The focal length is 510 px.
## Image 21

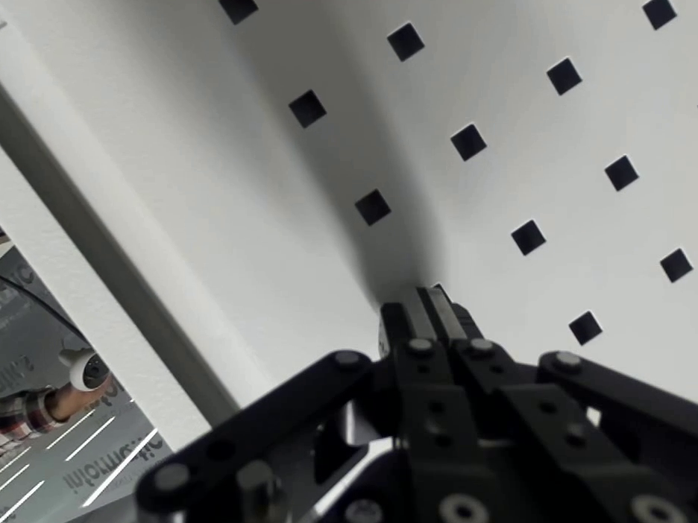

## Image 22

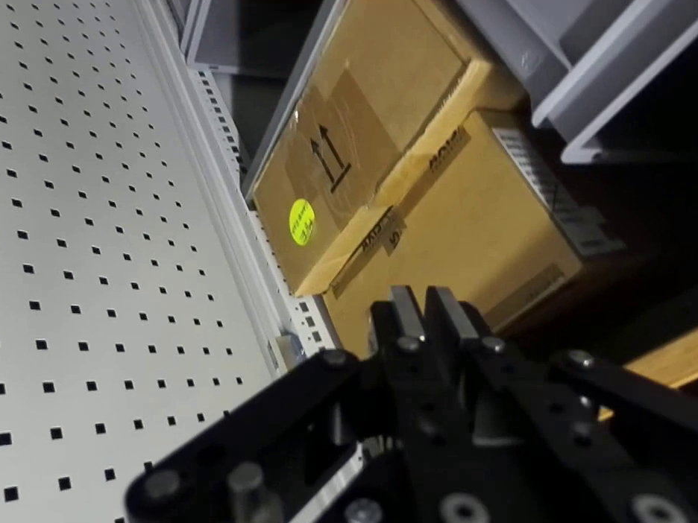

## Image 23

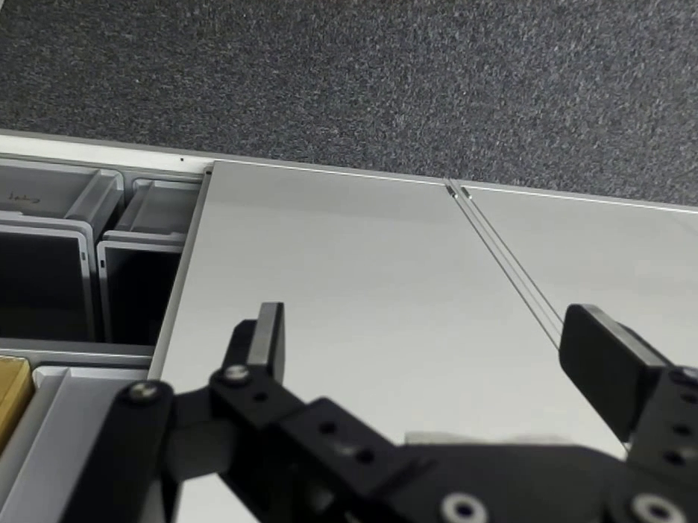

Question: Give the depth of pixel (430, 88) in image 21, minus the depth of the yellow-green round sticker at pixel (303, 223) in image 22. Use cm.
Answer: -53.8 cm

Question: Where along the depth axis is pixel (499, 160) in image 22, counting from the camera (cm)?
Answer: 51.6 cm

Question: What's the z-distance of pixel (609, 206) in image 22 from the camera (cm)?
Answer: 54.6 cm

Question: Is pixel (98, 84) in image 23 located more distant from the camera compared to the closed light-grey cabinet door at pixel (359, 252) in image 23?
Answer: yes

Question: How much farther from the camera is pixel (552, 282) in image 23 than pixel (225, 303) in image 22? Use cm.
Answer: 42.3 cm

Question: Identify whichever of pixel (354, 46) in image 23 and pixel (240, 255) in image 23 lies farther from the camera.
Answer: pixel (354, 46) in image 23

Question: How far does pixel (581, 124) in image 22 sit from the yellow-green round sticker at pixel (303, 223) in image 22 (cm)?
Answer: 39.6 cm

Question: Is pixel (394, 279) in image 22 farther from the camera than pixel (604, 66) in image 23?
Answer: no

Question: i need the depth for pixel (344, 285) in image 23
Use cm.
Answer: 91.8 cm

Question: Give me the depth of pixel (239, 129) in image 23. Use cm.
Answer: 131.8 cm

